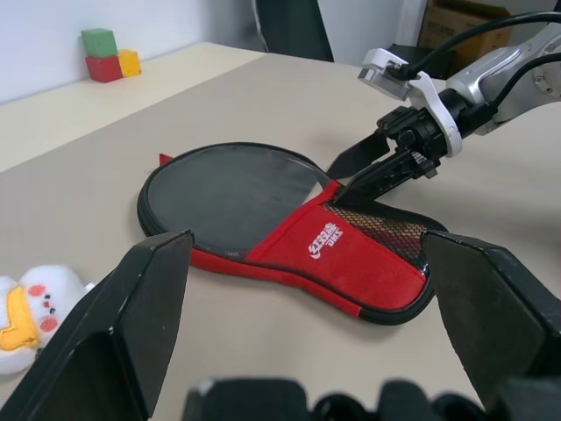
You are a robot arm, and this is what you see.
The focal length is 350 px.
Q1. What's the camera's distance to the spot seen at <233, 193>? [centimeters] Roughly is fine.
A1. 35 centimeters

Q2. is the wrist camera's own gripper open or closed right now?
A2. It's open, with its two black jaws wide apart.

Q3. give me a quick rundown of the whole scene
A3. A red and black paddle-shaped case lies on a beige table, with another robot arm's gripper at its far right side. A white and yellow plush toy is at the left edge, and a few coloured blocks sit near the wall at the back. The black jaws of the camera's own gripper frame the view in the foreground.

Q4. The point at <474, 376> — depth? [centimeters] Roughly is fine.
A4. 8 centimeters

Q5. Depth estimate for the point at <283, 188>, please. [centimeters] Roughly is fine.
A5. 36 centimeters

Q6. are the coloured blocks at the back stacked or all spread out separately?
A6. They're stacked, with a green block on top of the red one and a yellow one beside it.

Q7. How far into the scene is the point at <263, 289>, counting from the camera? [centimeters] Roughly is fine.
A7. 27 centimeters

